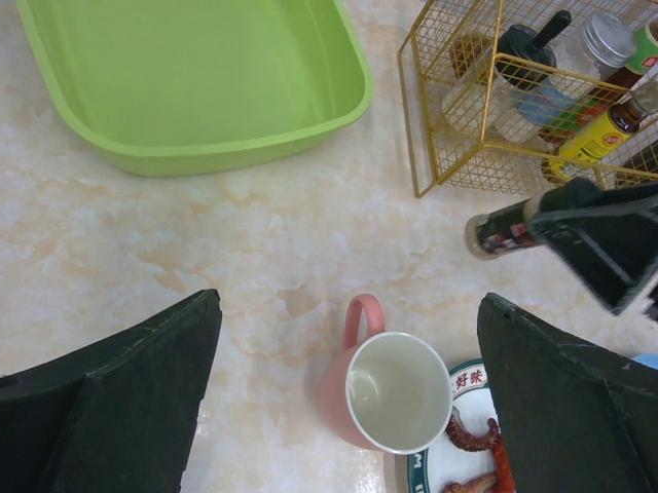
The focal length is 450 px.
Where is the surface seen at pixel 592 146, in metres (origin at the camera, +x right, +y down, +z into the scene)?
(0.282, -0.107, 0.462)

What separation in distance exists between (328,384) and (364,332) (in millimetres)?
64

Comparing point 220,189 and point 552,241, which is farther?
point 220,189

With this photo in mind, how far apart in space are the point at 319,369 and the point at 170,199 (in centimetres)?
20.4

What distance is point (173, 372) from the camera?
0.369 ft

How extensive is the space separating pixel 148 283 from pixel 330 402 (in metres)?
0.180

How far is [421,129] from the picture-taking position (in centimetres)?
53.9

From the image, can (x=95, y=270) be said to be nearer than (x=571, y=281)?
Yes

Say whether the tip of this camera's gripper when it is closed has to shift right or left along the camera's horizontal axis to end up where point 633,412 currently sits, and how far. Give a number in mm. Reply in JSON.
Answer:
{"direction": "right", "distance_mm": 41}

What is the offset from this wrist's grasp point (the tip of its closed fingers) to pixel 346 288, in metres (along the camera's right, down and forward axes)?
(0.012, 0.021, 0.284)

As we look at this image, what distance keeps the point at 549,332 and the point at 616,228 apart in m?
0.181

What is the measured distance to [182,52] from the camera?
46.5 cm

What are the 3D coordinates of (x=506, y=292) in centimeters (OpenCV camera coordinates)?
(20.0, 5.1, 49.2)

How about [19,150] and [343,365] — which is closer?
[343,365]

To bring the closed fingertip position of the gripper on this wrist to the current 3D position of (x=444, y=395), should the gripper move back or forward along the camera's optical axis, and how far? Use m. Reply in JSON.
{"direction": "forward", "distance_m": 0.169}

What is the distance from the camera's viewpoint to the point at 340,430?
32.8cm

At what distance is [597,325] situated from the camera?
0.518 m

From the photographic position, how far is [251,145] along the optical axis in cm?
36.4

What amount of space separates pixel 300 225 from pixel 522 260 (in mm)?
271

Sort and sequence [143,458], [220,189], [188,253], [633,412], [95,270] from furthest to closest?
[220,189] > [188,253] > [95,270] > [143,458] > [633,412]

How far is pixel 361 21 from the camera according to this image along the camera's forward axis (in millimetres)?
575

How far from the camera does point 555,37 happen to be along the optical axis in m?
0.442

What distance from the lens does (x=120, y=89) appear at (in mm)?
428

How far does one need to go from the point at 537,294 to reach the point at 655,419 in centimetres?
48.8

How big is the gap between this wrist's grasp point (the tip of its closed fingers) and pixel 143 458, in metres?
0.074

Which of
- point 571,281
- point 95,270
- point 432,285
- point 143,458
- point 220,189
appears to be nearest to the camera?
point 143,458

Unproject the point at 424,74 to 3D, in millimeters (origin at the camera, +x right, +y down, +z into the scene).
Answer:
(119, -215, 550)
